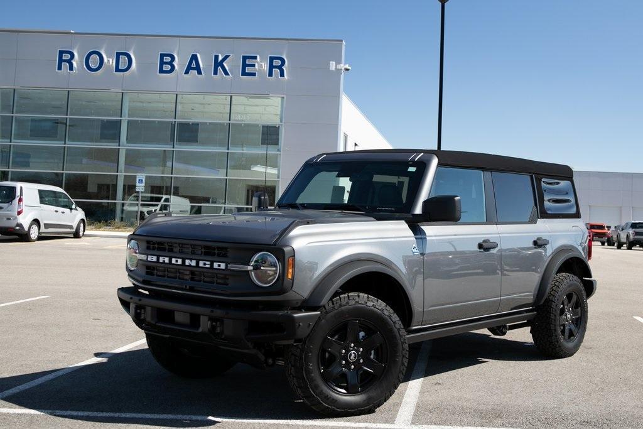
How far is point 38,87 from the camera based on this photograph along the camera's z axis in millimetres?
31859

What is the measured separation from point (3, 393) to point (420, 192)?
345cm

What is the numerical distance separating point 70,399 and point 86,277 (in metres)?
8.24

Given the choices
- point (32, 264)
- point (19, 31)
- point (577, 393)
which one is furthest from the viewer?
point (19, 31)

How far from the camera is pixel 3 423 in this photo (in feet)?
13.7

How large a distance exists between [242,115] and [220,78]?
6.45 ft

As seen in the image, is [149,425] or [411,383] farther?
[411,383]

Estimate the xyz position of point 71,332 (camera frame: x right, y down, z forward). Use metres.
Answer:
(-2.72, 1.28, 7.32)

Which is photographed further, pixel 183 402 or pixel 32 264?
pixel 32 264

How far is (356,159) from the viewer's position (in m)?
5.90

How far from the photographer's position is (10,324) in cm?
765

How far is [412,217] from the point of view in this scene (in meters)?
5.12

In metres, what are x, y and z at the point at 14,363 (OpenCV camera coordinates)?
(-2.65, 1.29, 5.80)

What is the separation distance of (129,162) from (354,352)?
29081mm

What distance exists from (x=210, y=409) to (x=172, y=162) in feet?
91.4

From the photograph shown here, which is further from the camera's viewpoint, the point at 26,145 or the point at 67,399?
the point at 26,145

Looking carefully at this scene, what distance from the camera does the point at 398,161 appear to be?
5621 millimetres

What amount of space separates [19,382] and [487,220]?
4.03 metres

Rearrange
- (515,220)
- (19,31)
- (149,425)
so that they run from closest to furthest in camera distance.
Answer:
1. (149,425)
2. (515,220)
3. (19,31)

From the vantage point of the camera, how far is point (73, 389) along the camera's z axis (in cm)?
507

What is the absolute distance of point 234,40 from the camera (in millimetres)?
30516

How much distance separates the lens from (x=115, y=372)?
5629mm

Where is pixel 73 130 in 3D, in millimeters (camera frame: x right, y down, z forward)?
(-11841, -4012, 32094)
